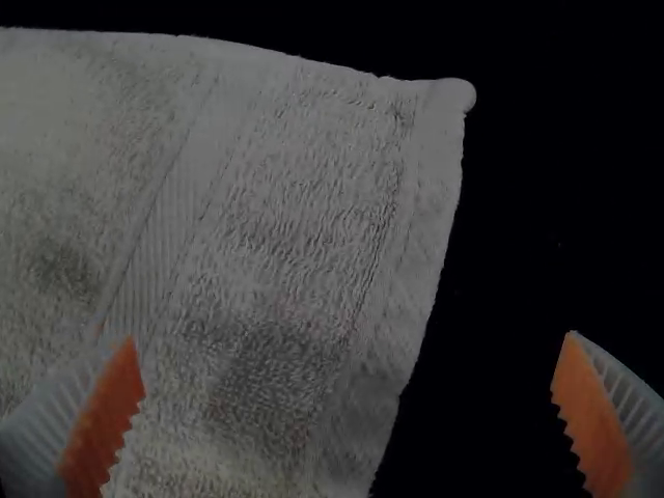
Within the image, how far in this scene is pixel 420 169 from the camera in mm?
152

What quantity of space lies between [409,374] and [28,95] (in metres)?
0.17

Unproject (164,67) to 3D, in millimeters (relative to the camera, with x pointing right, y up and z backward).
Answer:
(-58, 63, -172)

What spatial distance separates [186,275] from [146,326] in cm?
1.8

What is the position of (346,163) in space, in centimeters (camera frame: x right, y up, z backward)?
(0.2, 2.6, -15.6)

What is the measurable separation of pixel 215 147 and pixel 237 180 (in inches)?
0.52

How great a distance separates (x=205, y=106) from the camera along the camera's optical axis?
0.547 feet

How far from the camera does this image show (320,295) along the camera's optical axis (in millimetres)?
146

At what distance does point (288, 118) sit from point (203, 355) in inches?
2.80

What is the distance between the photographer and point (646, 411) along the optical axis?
3.54 inches

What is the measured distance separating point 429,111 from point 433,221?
3.3cm

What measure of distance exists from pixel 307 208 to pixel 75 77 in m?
0.10

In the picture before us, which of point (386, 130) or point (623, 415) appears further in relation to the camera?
point (386, 130)

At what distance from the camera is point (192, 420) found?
13.7 centimetres

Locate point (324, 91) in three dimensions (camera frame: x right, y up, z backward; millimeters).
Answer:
(-5, 50, -164)

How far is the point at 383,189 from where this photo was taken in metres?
0.15

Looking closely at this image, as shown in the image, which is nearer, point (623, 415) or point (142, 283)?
point (623, 415)

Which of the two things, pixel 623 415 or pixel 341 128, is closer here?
pixel 623 415

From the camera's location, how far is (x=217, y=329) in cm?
14.5

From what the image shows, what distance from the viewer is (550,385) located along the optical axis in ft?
0.44

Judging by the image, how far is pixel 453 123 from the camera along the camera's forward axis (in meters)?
0.15
